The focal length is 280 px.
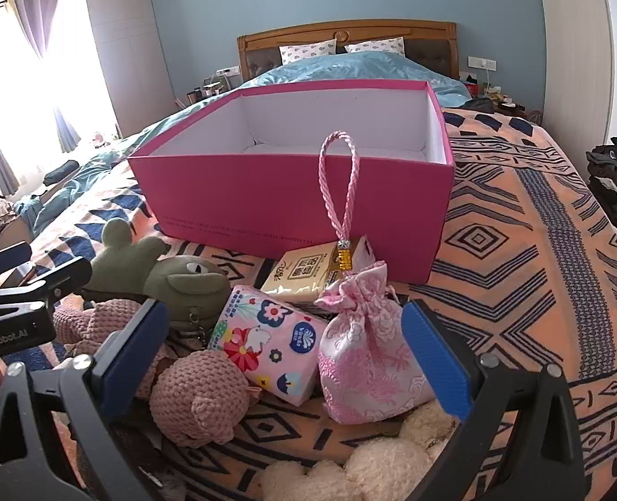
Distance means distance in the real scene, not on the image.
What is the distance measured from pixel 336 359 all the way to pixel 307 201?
0.328 feet

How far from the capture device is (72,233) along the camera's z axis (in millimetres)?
333

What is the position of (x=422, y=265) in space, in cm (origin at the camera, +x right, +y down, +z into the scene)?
(8.5, 1.2, 19.6)

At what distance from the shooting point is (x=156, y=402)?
0.384 ft

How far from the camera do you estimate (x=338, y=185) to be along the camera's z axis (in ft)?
0.534

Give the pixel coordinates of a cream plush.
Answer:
(363, 472)

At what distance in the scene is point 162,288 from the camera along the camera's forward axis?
172 mm

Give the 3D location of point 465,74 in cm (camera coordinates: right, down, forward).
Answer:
(123.7, -127.9, 154.6)

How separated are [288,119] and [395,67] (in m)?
1.442

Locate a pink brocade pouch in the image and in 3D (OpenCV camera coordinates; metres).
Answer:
(363, 355), at (0.026, 0.050, 0.124)

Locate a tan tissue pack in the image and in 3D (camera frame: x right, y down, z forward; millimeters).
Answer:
[304,274], at (-3, 16, 182)

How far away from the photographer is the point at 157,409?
4.56 inches

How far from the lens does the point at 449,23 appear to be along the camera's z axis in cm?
129.7

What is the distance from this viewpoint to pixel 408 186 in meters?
0.152

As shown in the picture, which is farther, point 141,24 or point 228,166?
point 141,24

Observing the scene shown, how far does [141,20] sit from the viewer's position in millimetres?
1630

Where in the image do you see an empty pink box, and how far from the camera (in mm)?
[294,202], 181 mm

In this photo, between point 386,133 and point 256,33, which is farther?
point 256,33

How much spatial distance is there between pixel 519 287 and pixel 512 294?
1.1cm

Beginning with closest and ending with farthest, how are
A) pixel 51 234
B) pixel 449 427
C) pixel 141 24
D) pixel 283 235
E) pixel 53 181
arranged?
pixel 449 427 → pixel 283 235 → pixel 51 234 → pixel 53 181 → pixel 141 24

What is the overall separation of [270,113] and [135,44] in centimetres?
269.2

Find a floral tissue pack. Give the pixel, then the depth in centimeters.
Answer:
[272, 341], 15.5 centimeters
